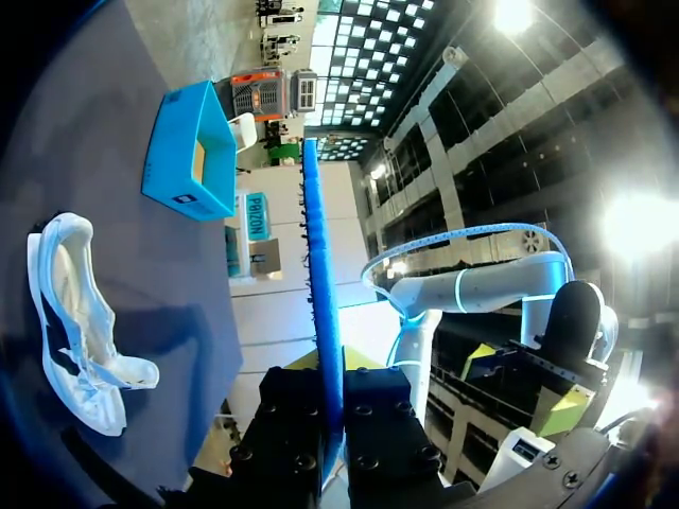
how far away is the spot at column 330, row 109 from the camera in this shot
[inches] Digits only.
238.4
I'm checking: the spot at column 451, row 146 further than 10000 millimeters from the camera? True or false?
false
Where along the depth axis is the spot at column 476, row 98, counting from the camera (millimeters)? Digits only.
3197
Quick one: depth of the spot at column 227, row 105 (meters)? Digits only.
2.275
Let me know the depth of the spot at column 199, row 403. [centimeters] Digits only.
44.7
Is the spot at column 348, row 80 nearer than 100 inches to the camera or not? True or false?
false
